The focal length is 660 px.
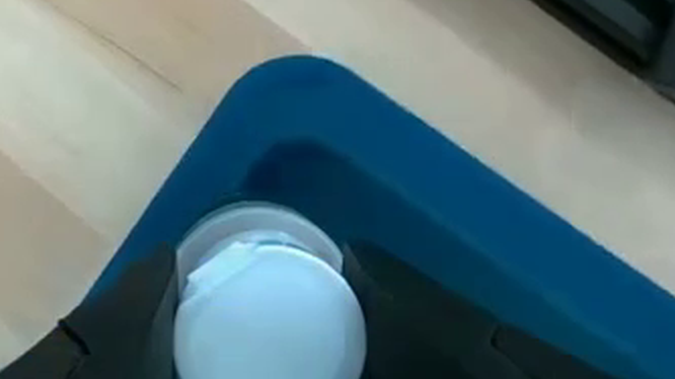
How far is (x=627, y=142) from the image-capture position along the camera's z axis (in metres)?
0.215

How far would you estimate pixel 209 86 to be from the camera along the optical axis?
20.5 centimetres

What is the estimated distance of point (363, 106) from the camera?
0.656ft

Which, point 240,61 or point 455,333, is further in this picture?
point 240,61

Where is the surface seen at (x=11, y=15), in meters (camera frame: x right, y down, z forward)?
(-0.107, -0.057, 0.200)

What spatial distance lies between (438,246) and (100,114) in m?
0.113

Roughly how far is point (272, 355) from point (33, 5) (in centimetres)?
16.3

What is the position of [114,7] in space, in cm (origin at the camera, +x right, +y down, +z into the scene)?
(-7.2, -5.9, 20.2)

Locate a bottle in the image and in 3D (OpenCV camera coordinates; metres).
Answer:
[270,335], at (-0.010, 0.020, 0.094)

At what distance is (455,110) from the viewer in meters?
0.210

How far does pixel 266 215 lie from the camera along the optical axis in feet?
0.367

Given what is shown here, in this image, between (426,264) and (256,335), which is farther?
(426,264)

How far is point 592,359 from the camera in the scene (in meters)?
0.213

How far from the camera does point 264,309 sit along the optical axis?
0.094 m

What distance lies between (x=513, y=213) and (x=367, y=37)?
0.069 metres

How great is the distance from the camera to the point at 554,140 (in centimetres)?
21.3

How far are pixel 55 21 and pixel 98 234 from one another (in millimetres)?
71

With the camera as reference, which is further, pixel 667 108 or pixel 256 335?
pixel 667 108
